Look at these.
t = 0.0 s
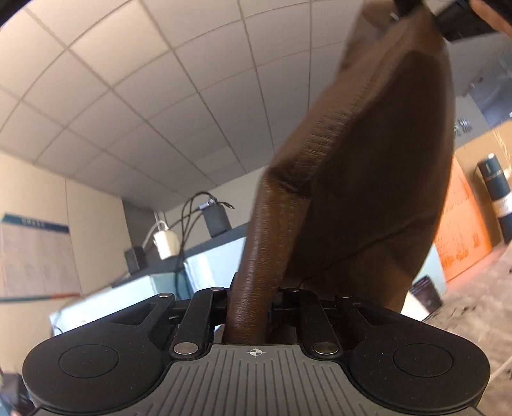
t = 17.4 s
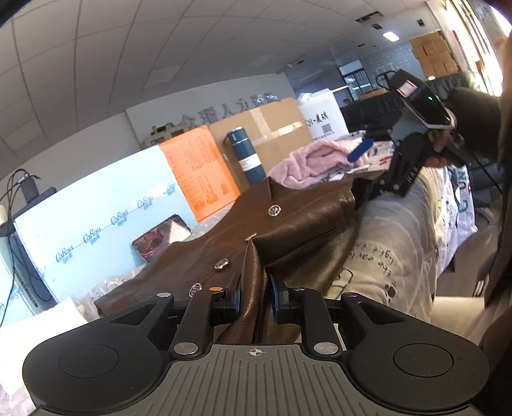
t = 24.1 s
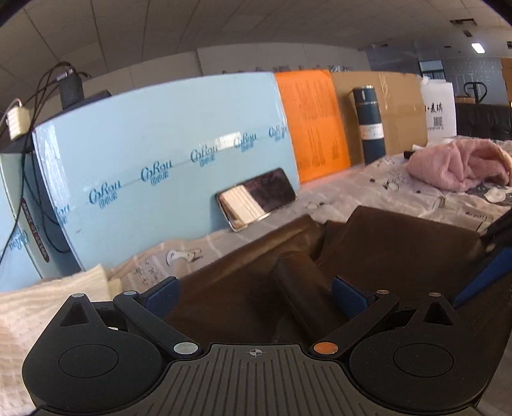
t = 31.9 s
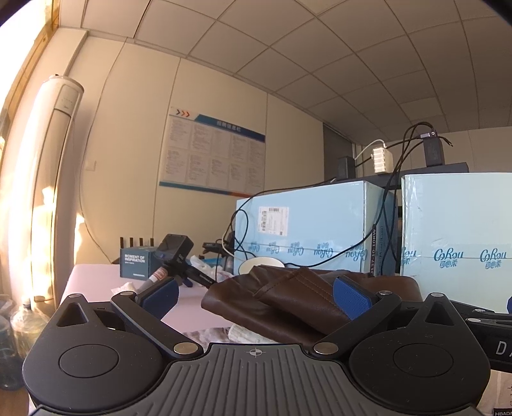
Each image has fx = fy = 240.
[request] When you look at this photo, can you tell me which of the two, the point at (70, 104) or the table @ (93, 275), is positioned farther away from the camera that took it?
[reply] the point at (70, 104)
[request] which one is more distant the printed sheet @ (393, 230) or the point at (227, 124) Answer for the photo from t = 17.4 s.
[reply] the point at (227, 124)
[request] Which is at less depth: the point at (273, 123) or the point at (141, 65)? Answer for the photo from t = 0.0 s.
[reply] the point at (141, 65)
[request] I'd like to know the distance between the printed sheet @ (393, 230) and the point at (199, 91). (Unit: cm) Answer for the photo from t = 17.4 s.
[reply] 519 cm
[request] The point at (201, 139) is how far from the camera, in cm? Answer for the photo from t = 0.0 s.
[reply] 286 cm
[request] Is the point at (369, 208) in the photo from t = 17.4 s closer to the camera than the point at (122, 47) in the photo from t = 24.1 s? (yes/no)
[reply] yes
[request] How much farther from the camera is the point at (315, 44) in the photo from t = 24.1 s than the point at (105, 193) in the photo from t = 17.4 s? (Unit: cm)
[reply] 358 cm
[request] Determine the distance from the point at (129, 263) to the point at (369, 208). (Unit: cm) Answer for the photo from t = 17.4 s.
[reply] 54 cm
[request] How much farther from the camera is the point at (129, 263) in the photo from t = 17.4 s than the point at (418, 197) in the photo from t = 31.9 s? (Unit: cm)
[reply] 20 cm
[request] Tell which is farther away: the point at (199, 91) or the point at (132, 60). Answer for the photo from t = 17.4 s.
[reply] the point at (199, 91)
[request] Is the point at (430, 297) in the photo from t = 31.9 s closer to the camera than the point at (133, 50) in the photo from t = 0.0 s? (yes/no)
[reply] yes
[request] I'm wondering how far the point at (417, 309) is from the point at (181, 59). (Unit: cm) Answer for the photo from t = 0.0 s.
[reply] 216 cm
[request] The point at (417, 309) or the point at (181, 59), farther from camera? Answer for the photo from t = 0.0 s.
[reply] the point at (181, 59)
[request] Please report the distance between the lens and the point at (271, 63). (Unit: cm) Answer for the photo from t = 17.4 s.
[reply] 482 cm
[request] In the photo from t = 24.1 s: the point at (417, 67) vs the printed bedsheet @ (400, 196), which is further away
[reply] the point at (417, 67)
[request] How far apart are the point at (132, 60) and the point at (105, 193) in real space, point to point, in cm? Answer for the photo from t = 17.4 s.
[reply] 290 cm
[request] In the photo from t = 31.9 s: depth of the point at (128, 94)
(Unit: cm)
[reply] 172 cm
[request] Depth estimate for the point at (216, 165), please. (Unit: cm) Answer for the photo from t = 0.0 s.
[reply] 369 cm
